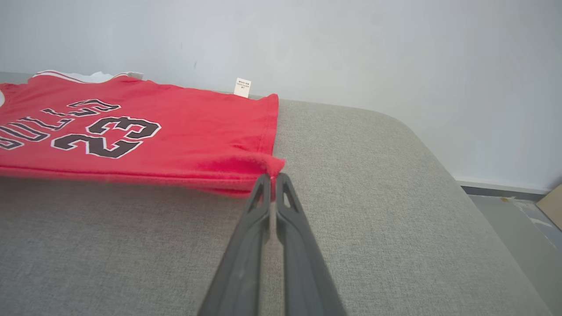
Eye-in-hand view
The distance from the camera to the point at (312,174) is 25.0 cm.
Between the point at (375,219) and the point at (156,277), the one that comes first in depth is the point at (156,277).
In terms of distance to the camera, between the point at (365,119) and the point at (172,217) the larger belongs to the point at (365,119).
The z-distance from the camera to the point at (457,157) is 68.2 cm.
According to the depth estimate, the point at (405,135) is 38.5 cm from the camera.
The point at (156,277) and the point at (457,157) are 85.9 cm apart.
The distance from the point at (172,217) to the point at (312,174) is 15.2 cm.
